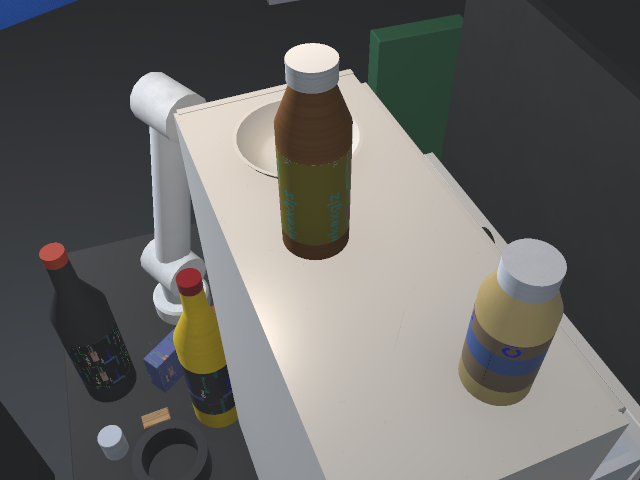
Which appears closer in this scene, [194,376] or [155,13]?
[194,376]

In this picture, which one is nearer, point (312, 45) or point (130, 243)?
point (312, 45)

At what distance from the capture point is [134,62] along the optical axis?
3120 mm

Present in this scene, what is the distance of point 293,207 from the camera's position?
1.354ft

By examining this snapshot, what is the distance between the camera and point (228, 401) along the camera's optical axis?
0.920m

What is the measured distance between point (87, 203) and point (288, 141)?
88.82 inches

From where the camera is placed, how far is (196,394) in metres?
0.899

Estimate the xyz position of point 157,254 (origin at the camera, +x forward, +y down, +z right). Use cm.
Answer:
(100.5, 2.2, -25.0)

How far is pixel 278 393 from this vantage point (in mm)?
426

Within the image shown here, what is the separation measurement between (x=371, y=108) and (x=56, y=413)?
1650 mm

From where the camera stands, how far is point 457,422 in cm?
36.2

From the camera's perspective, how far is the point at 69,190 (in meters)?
2.510

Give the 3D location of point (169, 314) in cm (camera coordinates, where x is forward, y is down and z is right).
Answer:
(106.4, 12.1, -24.5)

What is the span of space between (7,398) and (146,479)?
1255 mm

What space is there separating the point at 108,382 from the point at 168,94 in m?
0.429

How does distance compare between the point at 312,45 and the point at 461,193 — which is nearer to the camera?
the point at 312,45

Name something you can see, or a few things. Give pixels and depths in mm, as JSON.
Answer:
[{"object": "bottle", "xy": [87, 329], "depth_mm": 861}]

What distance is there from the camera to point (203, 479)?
2.909 ft
